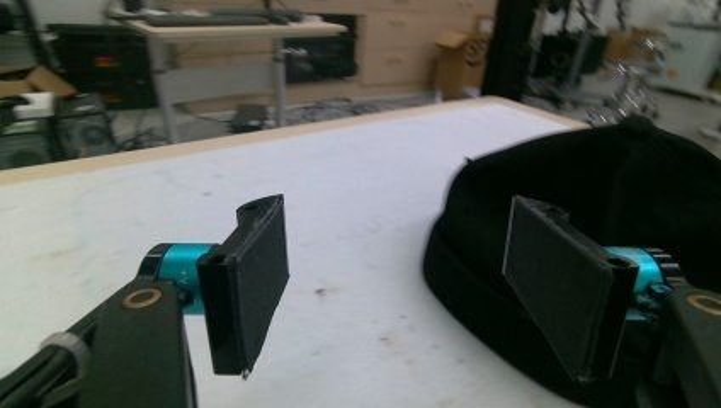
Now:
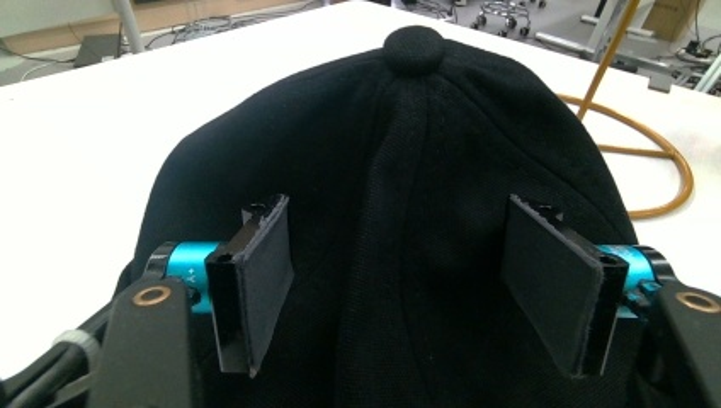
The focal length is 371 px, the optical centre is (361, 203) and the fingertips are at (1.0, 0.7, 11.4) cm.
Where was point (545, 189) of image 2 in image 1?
[713, 206]
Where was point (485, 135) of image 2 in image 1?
[670, 174]
